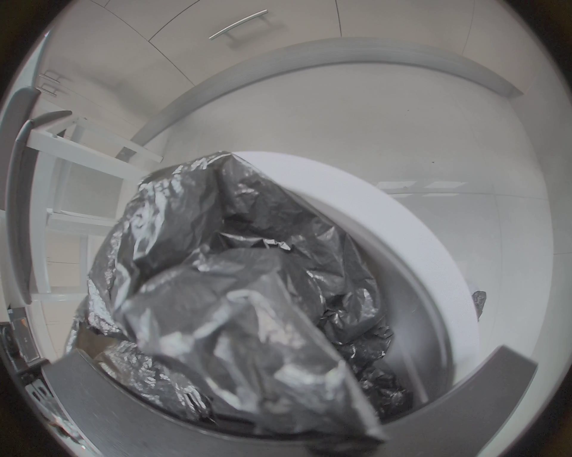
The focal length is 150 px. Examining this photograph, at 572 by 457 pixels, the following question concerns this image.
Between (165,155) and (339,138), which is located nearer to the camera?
(339,138)

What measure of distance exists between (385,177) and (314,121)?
206mm

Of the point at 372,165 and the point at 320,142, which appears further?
the point at 320,142

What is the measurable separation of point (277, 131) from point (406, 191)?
317 millimetres

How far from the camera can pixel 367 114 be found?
279 mm

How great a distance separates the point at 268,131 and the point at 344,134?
7.36 inches

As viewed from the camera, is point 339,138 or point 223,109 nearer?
point 339,138

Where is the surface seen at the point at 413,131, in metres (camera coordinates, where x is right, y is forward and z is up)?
(0.281, 0.243, 0.213)

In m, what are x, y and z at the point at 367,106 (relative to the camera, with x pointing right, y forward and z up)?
(0.194, 0.281, 0.290)

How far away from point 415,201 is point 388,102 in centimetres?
25.9

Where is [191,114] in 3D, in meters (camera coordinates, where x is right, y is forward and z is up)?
(-0.398, 0.492, 0.480)

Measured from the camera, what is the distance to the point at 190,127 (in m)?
0.47

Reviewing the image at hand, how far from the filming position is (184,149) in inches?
18.04

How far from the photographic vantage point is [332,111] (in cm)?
30.6

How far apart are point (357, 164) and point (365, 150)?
0.04 meters

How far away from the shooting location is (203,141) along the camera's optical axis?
16.81 inches

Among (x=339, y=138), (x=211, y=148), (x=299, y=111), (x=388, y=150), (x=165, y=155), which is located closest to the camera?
(x=388, y=150)

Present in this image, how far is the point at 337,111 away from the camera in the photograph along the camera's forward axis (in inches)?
11.90

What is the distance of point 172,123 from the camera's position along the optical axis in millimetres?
532

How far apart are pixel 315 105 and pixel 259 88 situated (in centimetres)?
22.9

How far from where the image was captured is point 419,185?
23.4cm

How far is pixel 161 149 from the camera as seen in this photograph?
524 millimetres

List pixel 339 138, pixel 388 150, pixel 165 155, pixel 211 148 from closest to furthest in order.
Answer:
1. pixel 388 150
2. pixel 339 138
3. pixel 211 148
4. pixel 165 155
